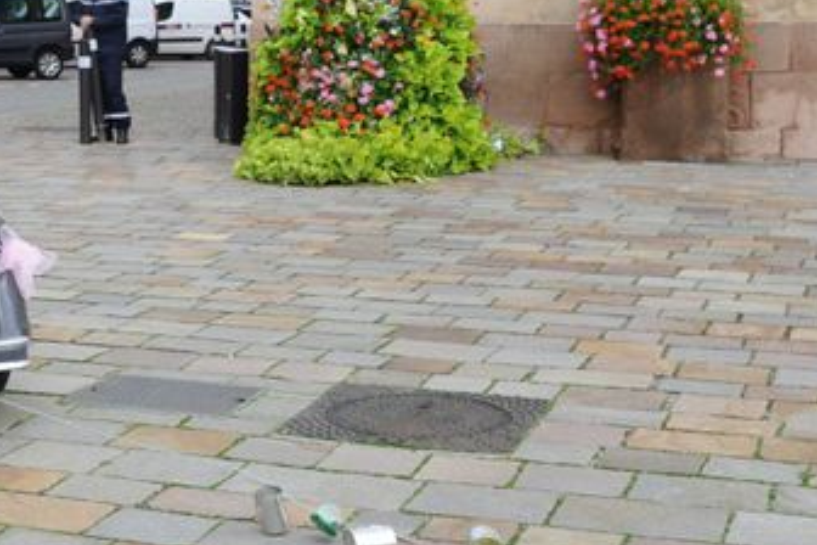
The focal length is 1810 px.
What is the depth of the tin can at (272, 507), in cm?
526.2
